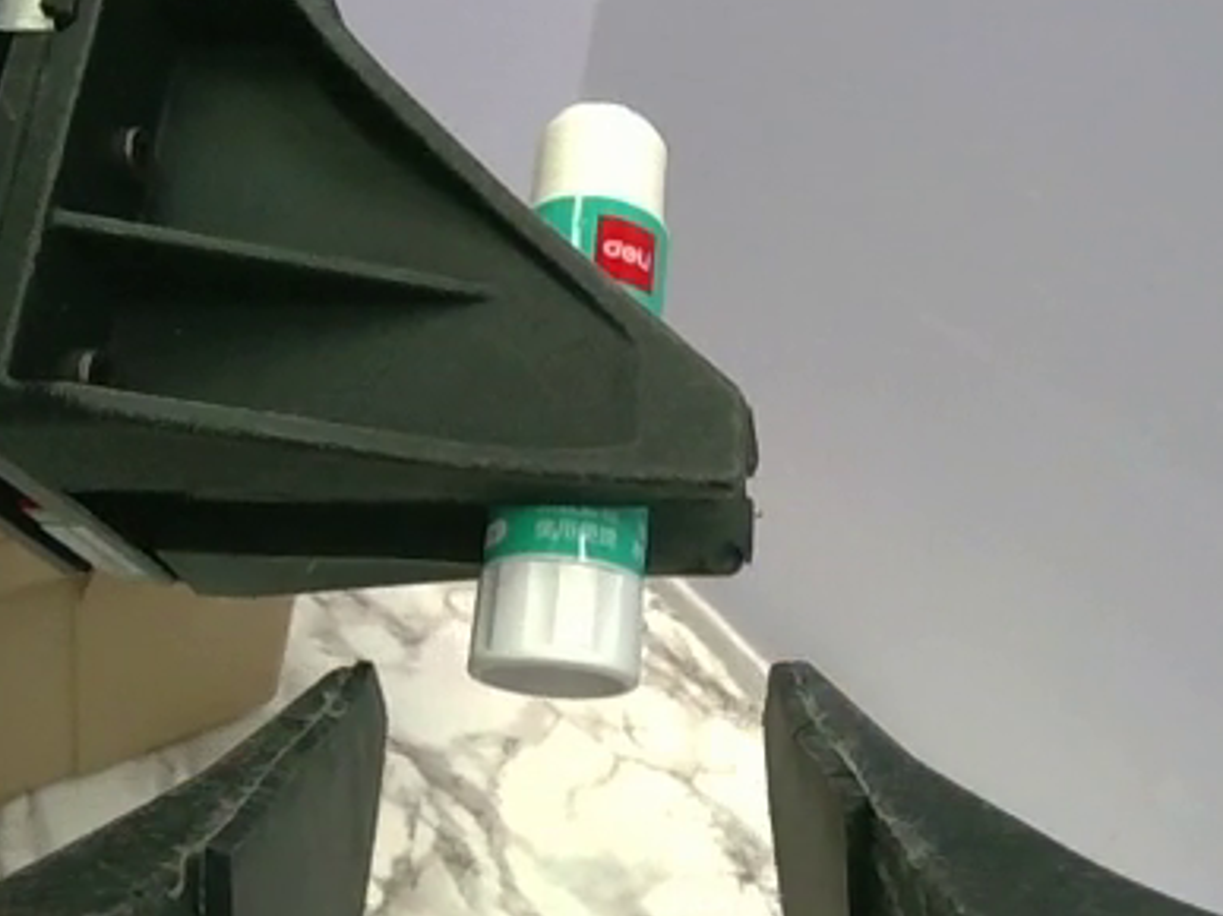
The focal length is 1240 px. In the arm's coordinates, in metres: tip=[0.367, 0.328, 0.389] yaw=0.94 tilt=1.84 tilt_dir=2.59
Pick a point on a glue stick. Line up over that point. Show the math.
Glue stick: pixel (557, 614)
Going straight down, the gripper lands at: (571, 695)
Offset right in the image ≈ -0.006 m
Offset up in the image ≈ -0.004 m
Image right, in the arm's axes = (cos(yaw), sin(yaw)) = (cos(0.94), sin(0.94)) = (0.590, 0.808)
Image up, in the arm's axes = (-sin(yaw), cos(yaw)) = (-0.808, 0.590)
Move = offset right · image right + offset up · image up = -0.006 · (0.590, 0.808) + (-0.004) · (-0.808, 0.590) = (0.000, -0.007) m
New position = tip + move = (0.367, 0.328) + (0.000, -0.007) = (0.367, 0.321) m
Distance to move = √(0.000² + (-0.007)²) = 0.007 m
Lined up before moving (within 0.02 m)? 0.007 < 0.02, so yes
